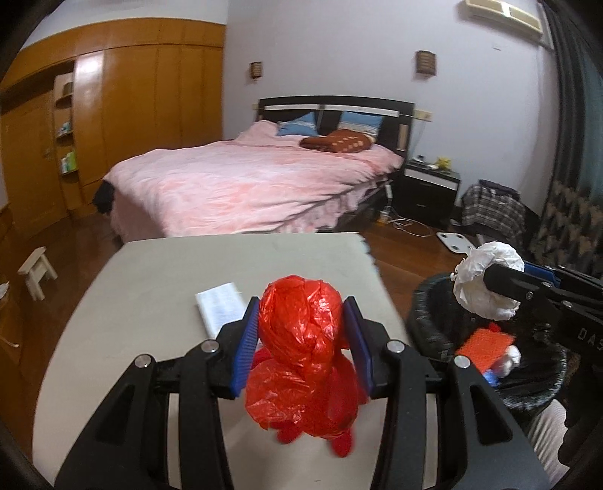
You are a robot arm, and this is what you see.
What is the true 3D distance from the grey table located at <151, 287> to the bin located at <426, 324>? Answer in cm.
44.2
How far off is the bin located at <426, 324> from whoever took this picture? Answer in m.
0.265
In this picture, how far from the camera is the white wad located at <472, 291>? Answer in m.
0.126
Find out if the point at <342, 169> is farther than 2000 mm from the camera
nope
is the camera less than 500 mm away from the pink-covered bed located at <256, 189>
nope
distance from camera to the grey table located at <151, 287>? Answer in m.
0.344
